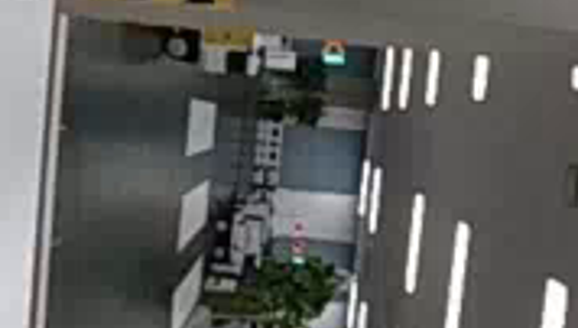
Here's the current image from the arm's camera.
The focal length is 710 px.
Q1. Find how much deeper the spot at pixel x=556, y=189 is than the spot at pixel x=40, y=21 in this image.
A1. 12.4ft

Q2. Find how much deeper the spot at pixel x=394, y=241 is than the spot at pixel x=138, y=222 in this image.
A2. 16.6ft

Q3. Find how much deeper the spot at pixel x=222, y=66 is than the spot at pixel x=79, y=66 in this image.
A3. 5.5ft

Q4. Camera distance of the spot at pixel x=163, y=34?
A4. 17.7ft

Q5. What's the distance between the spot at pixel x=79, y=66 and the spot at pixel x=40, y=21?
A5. 10.5ft

